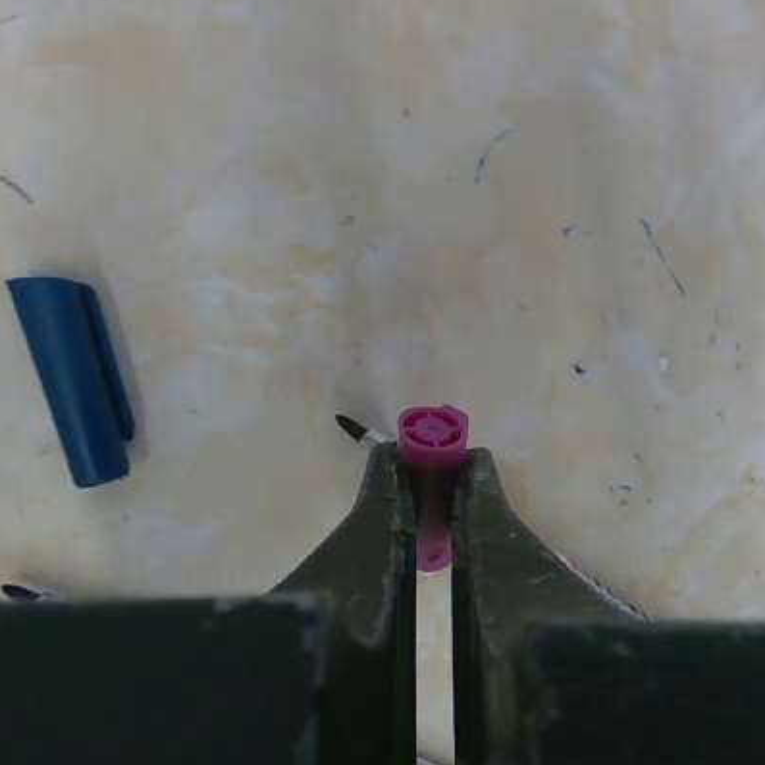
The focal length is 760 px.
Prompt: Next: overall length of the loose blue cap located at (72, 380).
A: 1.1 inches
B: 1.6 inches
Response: B

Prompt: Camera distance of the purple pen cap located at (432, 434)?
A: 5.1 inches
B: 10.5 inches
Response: A

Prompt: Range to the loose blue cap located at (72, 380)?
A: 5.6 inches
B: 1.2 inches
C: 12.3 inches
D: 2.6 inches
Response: A

